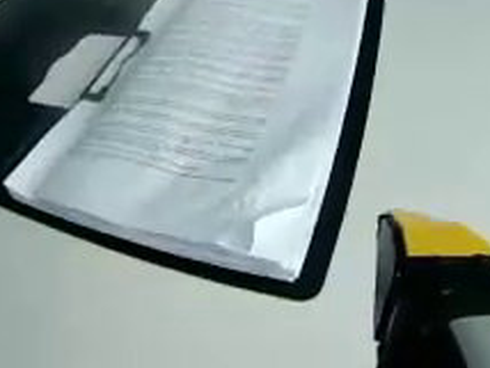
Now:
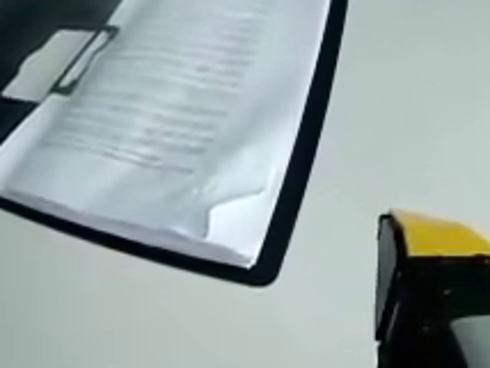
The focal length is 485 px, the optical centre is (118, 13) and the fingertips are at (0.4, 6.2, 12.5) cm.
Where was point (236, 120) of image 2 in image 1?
[277, 129]
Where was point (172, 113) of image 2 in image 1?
[210, 121]
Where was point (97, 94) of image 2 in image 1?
[129, 101]
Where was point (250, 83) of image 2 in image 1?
[290, 90]
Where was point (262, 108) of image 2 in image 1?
[302, 116]
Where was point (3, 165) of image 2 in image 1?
[32, 174]
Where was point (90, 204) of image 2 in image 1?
[126, 215]
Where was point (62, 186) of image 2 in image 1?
[96, 196]
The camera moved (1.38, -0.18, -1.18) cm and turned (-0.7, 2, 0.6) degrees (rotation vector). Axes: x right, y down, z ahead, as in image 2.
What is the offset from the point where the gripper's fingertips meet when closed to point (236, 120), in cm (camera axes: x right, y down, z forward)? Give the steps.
In image 1: (277, 129)
Lens distortion: too large to triangulate
Depth by eye ~ 32.1 cm
Right of the camera ~ 8.1 cm
Down from the camera ~ 7.4 cm
Offset = (right, down, depth) - fingertips = (8.1, 7.4, 32.1) - (0.4, 6.2, 12.5) = (7.7, 1.2, 19.6) cm
Between the fingers? no
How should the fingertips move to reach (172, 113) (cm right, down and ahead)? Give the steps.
In image 1: (210, 121)
Lens distortion: too large to triangulate
Depth by eye ~ 34.8 cm
Right of the camera ~ 4.0 cm
Down from the camera ~ 7.3 cm
Offset = (right, down, depth) - fingertips = (4.0, 7.3, 34.8) - (0.4, 6.2, 12.5) = (3.6, 1.1, 22.3) cm
Between the fingers? no
